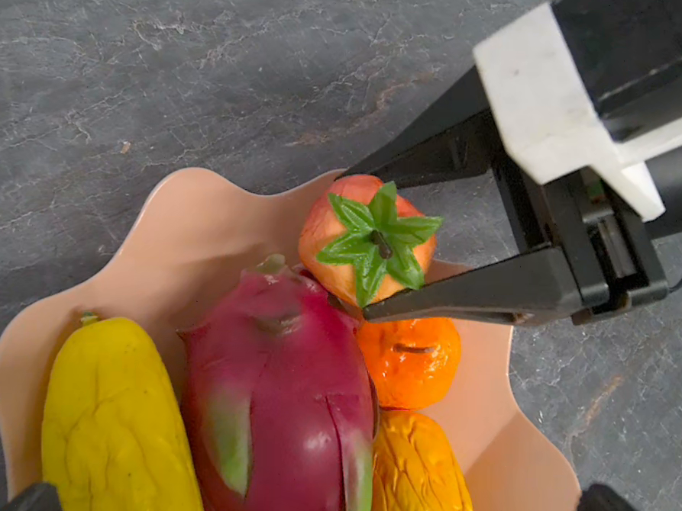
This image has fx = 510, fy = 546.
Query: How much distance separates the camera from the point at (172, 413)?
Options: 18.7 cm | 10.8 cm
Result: 18.7 cm
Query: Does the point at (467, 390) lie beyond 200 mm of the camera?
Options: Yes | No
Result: Yes
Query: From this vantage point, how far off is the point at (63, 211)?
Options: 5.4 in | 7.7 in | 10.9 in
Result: 10.9 in
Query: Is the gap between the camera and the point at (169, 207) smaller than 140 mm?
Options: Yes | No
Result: No
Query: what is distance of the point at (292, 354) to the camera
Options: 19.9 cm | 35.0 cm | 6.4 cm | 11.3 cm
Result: 19.9 cm
